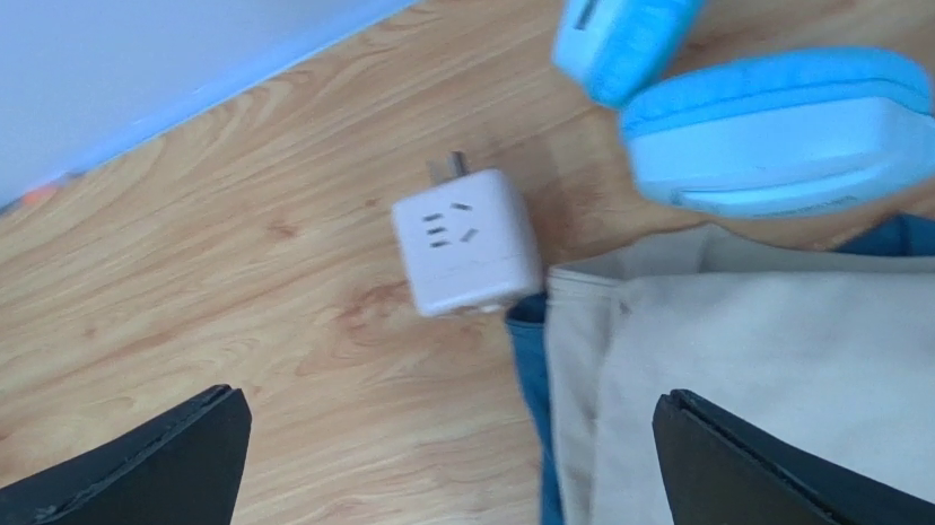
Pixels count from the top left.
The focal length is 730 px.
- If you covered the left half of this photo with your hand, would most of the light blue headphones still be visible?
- yes
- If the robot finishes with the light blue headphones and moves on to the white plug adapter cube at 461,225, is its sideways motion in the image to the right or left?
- left
